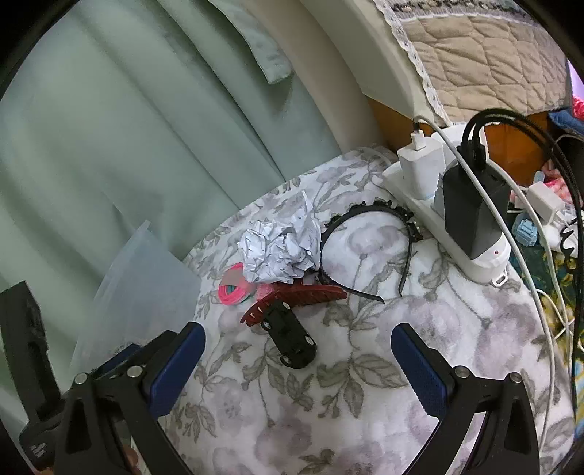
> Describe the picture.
A gripper reaches toward a marbled surface holding a dark red hair clip, a small black object, a crumpled white item, a black headband and a white power strip with plugs in it.
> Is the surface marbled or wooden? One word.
Marbled
> The white charger at pixel column 416, row 168 is how far from the camera?
0.172 metres
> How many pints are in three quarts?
There are six pints in three quarts.
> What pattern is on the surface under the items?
Grey marble-like veining
